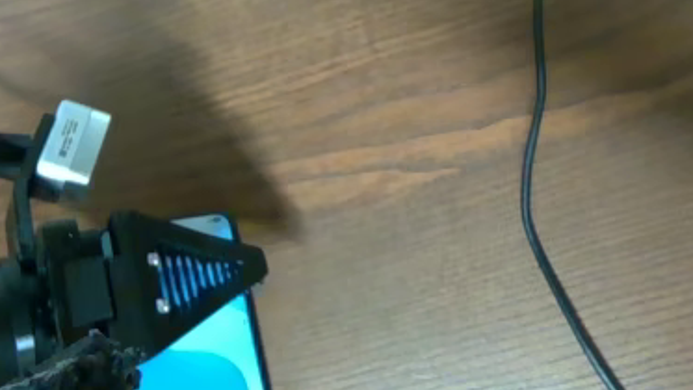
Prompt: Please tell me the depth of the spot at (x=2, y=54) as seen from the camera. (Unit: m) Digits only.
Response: 0.450

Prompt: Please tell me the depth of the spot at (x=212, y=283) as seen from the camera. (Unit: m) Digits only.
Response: 0.298

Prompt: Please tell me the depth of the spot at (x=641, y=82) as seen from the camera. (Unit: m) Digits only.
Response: 0.309

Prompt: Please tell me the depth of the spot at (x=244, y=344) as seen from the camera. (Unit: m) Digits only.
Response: 0.350

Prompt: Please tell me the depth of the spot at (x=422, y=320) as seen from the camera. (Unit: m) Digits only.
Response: 0.330

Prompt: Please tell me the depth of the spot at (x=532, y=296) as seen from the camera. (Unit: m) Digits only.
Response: 0.313

